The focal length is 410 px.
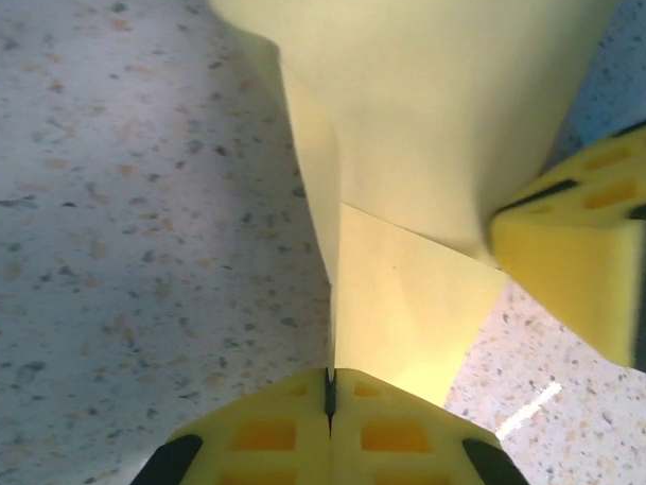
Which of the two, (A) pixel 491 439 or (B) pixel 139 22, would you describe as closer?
(A) pixel 491 439

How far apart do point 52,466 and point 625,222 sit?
0.127m

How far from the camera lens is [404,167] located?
106 mm

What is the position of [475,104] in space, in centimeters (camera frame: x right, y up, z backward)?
(4.2, 3.8, -11.1)

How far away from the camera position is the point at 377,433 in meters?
0.071

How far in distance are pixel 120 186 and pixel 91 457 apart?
6.1 cm

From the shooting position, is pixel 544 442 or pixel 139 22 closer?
pixel 139 22

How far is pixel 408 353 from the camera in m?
0.113

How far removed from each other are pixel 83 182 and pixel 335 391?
0.222ft

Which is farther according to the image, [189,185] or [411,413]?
[189,185]

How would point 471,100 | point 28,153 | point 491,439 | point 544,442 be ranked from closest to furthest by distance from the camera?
point 491,439 → point 28,153 → point 471,100 → point 544,442

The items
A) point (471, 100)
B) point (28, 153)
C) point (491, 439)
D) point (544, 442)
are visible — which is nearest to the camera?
point (491, 439)

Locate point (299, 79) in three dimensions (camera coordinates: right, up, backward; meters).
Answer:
(-0.005, 0.038, -0.096)

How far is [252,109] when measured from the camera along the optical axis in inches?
3.78

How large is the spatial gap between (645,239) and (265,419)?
7.4cm

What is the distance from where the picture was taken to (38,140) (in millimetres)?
84

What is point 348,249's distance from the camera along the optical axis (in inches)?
4.09

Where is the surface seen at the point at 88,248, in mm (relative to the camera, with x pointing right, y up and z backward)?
(-50, -1, -89)

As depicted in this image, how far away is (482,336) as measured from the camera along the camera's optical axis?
0.122m

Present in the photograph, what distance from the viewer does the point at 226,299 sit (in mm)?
99

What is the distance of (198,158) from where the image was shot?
9.4cm

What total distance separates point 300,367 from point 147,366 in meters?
0.036

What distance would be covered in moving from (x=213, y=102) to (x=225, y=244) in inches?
1.28
